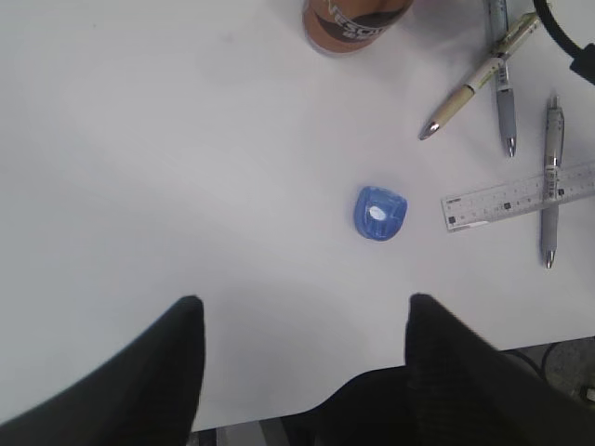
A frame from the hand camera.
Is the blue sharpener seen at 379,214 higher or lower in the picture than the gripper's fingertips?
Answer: The blue sharpener seen at 379,214 is higher in the picture.
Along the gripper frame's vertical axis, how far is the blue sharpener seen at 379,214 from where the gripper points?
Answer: You'd move 5.7 centimeters down.
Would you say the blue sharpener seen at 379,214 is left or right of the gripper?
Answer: Should be right.
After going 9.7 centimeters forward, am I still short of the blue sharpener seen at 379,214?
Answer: yes
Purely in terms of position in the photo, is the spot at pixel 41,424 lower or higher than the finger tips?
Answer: The spot at pixel 41,424 is lower in the photo.
